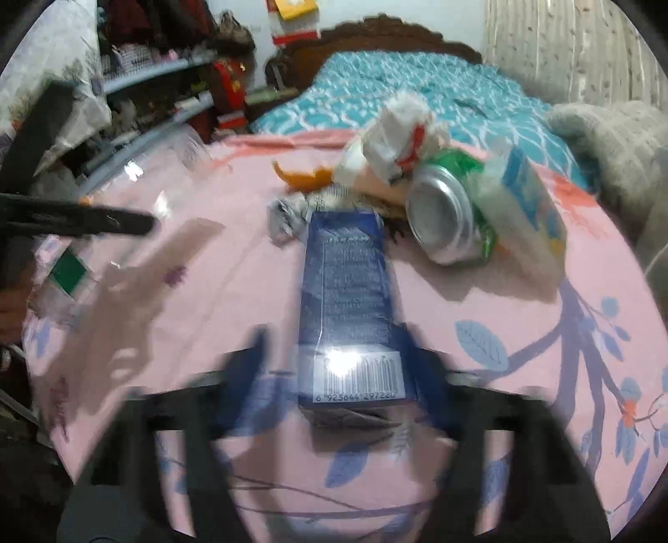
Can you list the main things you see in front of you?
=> I see a dark blue box, a can, some crumpled wrappers, a patterned pink cloth, a bed and some cluttered shelves.
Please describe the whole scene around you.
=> My gripper is pointed at a surface covered with a pink cloth printed with branches and leaves, where a box sits in front of a small pile of packaging. Behind it is a bed with a carved wooden headboard and a teal and white patterned cover. Cluttered shelves stand on the left, and a pale curtain hangs on the right.
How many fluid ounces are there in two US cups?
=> Two US cups hold 16 US fluid ounces.
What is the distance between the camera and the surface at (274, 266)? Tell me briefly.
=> I'd estimate 0.197 m.
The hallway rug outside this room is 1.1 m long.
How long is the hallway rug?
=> 1.1 m
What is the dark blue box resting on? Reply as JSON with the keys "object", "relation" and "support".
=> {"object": "dark blue box", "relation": "on", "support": "pink patterned cloth"}
